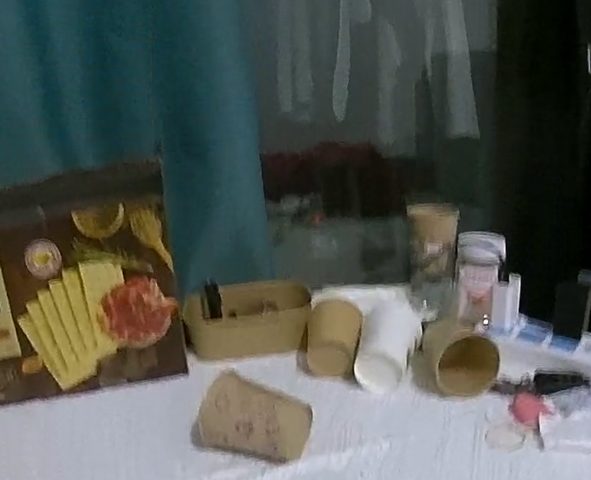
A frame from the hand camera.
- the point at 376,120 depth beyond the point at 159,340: 75cm
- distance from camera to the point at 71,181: 55cm
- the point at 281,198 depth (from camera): 130cm
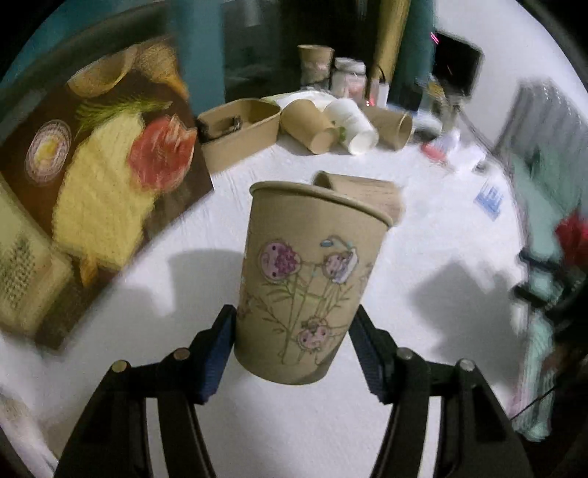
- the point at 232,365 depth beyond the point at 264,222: 9cm
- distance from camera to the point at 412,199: 29cm
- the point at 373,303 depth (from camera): 21cm
